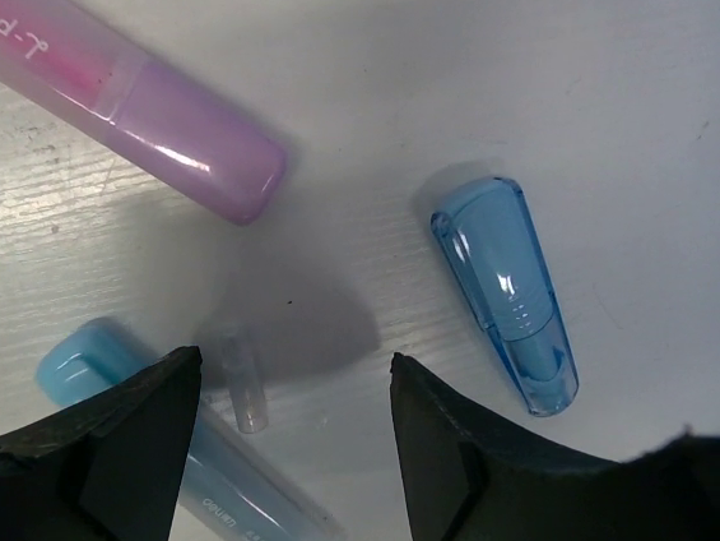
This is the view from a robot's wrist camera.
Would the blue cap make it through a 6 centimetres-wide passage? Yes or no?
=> yes
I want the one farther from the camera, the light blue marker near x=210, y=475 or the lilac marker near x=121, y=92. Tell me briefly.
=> the light blue marker
